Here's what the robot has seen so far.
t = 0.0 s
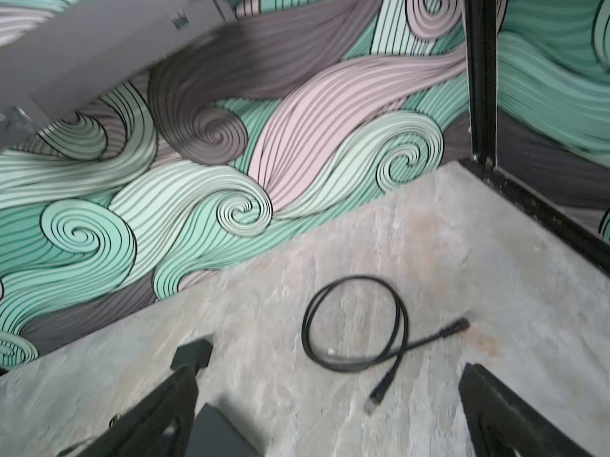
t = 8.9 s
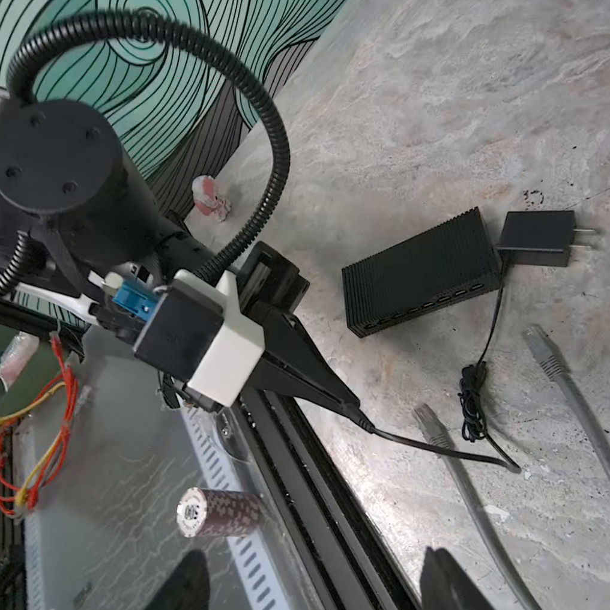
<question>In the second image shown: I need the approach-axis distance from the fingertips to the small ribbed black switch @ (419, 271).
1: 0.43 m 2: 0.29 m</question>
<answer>2</answer>
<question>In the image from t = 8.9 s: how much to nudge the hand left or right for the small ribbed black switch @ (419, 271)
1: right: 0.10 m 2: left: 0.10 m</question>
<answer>1</answer>
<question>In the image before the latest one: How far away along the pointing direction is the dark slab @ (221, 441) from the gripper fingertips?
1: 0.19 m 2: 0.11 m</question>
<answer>2</answer>
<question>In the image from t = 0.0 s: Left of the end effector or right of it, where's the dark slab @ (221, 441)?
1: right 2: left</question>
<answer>2</answer>
